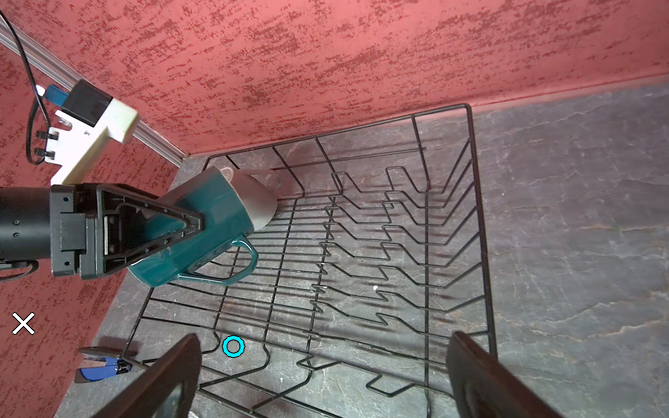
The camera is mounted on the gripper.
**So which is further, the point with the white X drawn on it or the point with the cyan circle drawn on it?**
The point with the white X drawn on it.

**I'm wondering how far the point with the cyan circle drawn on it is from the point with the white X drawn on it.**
517 mm.

